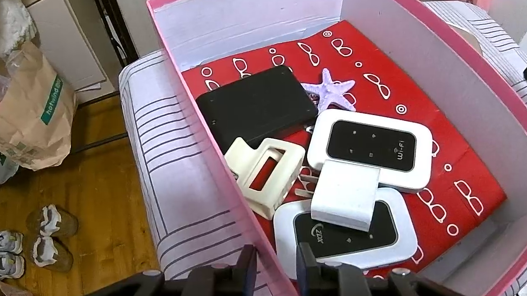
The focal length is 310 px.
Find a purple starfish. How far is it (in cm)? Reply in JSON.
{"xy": [330, 88], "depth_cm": 27.2}
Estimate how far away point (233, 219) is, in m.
0.235
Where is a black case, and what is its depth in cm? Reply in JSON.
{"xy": [259, 105], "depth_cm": 25.0}
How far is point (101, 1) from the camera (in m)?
0.836
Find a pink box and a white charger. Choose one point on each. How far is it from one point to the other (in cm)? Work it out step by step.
Pink box: at (507, 100), depth ≈ 17.8 cm
White charger: at (346, 194), depth ≈ 20.0 cm
Gap across the image ≈ 14.3 cm
Depth gap = 20.0 - 17.8 = 2.2 cm
Total distance = √(gap across the image² + depth gap²) = √(14.3² + 2.2²) = 14.5 cm
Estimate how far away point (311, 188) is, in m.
0.232
